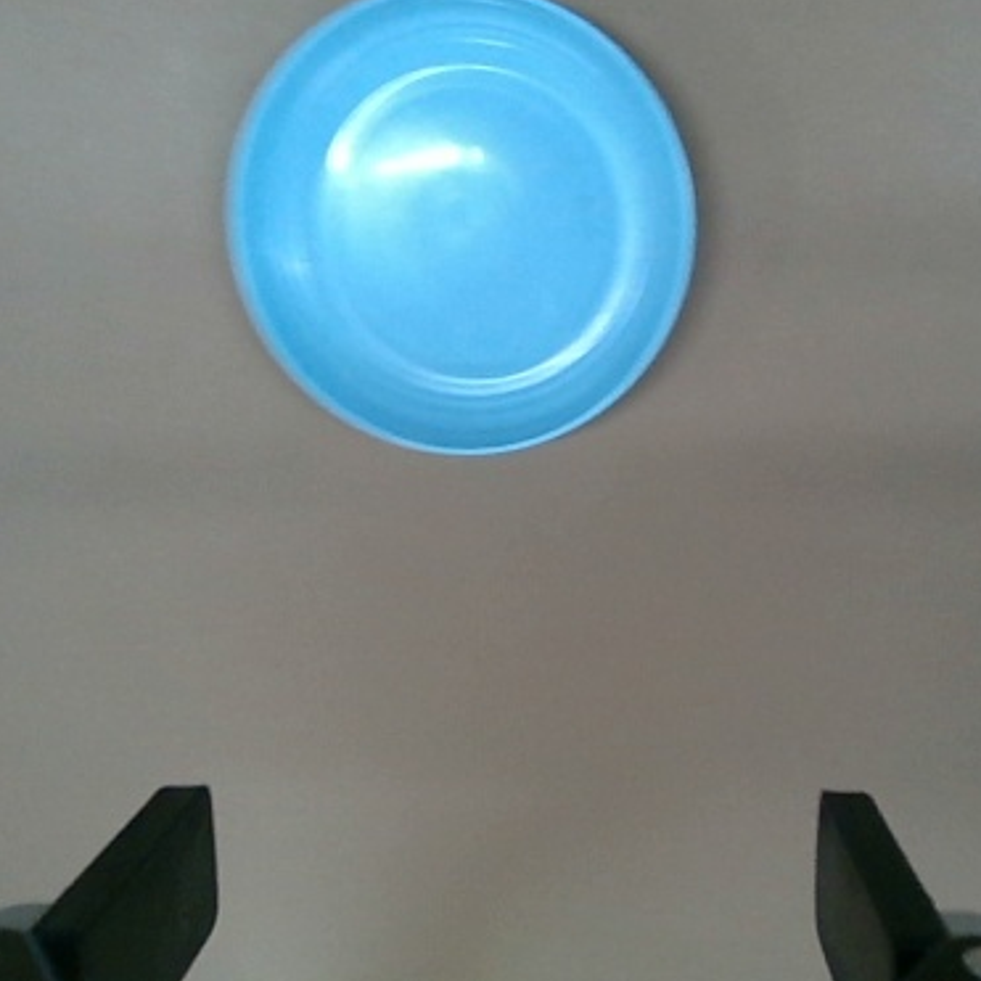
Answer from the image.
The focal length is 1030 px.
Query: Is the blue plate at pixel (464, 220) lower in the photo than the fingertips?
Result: no
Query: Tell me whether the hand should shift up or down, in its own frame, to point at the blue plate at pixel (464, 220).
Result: up
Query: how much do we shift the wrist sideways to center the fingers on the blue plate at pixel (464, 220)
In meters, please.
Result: left: 0.041 m
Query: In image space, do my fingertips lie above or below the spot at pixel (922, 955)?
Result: above
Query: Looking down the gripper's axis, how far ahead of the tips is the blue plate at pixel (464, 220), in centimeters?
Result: 30.2 cm
